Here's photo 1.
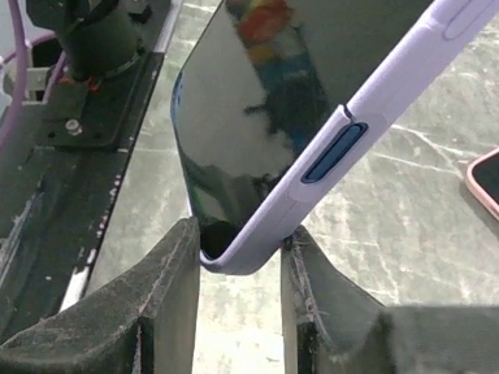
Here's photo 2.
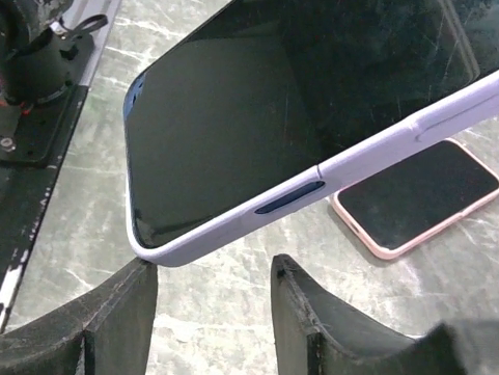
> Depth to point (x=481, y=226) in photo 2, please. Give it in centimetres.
It's roughly 40 centimetres from the lens.
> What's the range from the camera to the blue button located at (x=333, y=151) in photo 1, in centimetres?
That's 11 centimetres.
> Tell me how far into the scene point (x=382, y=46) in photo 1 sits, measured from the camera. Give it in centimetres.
About 10 centimetres from the camera.
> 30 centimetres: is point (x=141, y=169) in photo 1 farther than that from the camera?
Yep
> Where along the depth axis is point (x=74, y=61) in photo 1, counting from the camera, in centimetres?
The depth is 47 centimetres.
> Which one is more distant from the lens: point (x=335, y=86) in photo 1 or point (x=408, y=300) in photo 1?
Looks like point (x=408, y=300) in photo 1.
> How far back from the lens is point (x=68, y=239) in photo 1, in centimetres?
About 40 centimetres from the camera.
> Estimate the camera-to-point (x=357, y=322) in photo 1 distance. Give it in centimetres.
About 8 centimetres from the camera.
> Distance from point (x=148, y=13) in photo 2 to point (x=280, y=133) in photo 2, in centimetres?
It's about 52 centimetres.
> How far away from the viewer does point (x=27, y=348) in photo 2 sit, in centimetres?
Estimated at 7 centimetres.
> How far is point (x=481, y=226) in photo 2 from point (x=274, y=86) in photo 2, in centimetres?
Just about 35 centimetres.
